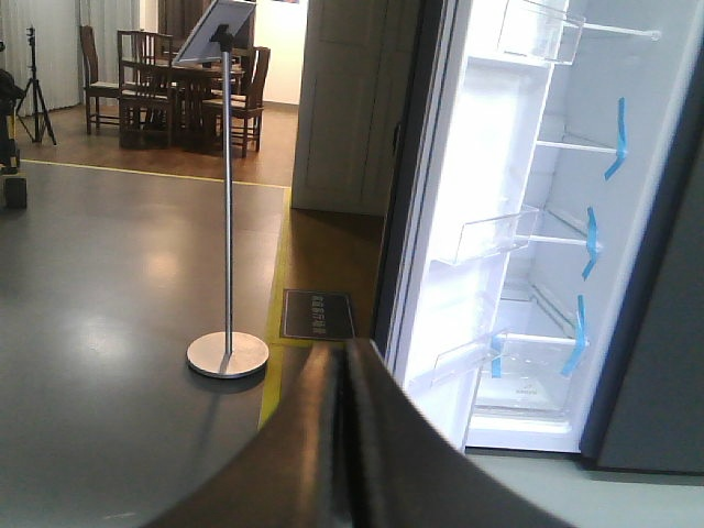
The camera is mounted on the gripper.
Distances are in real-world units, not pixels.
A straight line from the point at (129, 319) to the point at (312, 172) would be 2.07 m long.
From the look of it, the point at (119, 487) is 1.30 m from the camera.
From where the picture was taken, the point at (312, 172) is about 3.87 m away.
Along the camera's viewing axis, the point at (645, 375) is 1.40 m out.
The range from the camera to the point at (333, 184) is 3.91 m.
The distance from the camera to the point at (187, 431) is 1.51 m.
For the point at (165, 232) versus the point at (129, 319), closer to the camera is the point at (129, 319).
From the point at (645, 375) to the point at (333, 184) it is 2.75 m.
